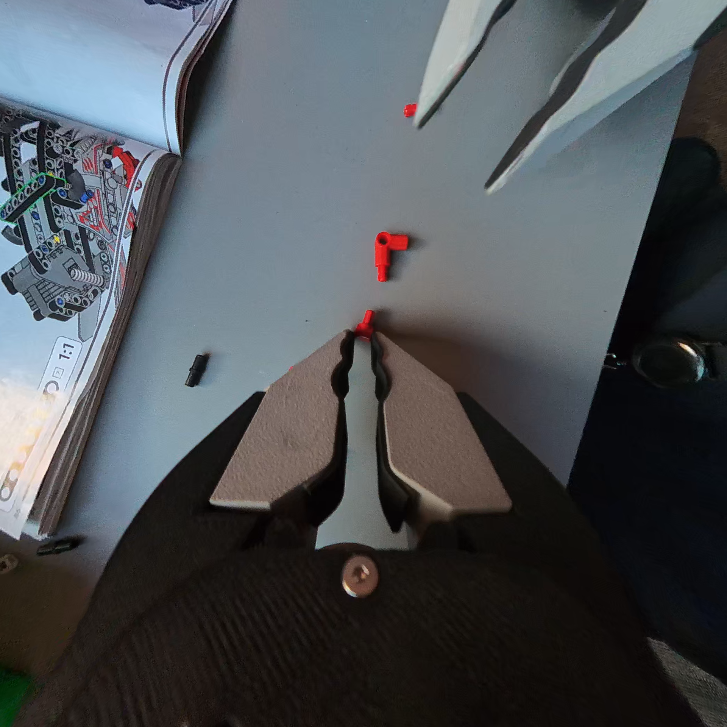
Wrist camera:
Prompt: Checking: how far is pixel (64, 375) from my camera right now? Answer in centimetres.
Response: 14.2

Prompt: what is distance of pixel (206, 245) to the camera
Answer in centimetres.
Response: 15.5

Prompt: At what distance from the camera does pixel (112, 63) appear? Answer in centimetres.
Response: 13.9

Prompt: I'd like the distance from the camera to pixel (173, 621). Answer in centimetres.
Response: 4.5

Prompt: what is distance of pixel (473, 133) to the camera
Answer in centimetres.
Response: 15.9

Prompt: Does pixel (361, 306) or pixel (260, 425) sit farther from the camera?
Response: pixel (361, 306)

